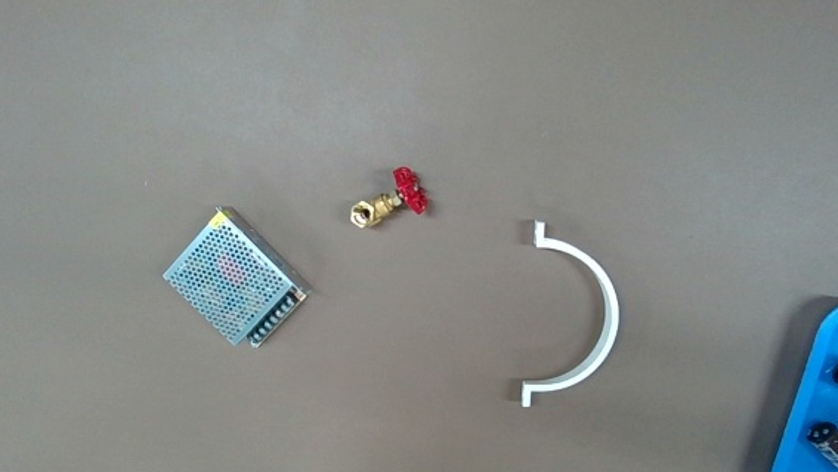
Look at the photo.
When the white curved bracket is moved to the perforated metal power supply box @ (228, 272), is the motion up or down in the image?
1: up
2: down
1
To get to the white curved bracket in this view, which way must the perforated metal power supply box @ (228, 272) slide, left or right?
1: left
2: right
2
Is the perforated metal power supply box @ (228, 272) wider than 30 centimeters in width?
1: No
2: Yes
1
